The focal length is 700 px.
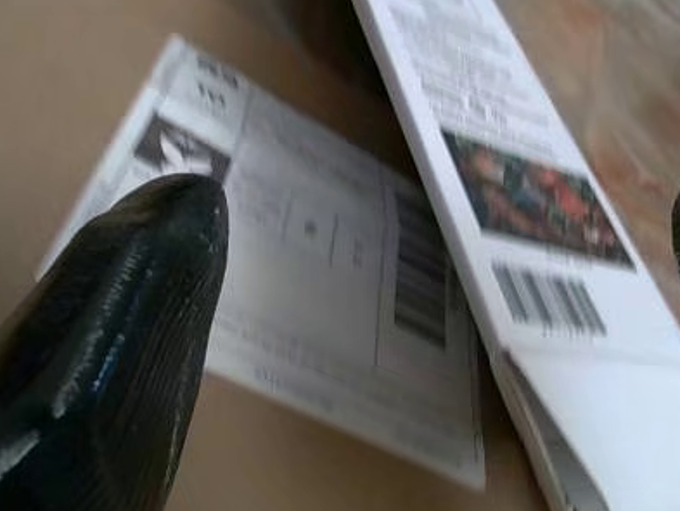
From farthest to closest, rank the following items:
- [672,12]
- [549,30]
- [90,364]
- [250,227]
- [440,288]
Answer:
[672,12] > [549,30] > [440,288] > [250,227] > [90,364]

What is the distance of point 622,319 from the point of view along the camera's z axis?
0.15 m

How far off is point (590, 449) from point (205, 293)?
7.4 cm

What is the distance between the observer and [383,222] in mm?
175

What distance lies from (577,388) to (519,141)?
0.07m

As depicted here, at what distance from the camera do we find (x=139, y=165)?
0.14m

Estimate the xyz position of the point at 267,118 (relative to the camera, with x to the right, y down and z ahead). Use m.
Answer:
(-0.018, -0.034, 0.174)

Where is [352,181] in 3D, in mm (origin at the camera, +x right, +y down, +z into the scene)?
(3, -19, 178)

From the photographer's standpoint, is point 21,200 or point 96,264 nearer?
point 96,264

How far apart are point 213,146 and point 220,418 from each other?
0.214ft

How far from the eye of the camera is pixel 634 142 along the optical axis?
0.34 meters

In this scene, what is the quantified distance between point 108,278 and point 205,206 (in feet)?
0.08

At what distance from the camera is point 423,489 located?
0.13 meters

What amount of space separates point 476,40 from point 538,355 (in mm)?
108

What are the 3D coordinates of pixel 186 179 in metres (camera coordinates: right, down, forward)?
(-0.021, -0.010, 0.095)

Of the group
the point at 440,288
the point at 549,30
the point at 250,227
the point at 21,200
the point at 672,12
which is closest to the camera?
the point at 21,200

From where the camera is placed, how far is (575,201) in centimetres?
16.9

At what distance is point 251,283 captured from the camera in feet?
0.44

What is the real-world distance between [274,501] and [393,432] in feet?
0.10

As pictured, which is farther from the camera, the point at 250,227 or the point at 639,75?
the point at 639,75

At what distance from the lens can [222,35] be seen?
0.19 meters

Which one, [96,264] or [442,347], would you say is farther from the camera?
[442,347]

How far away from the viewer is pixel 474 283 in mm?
127
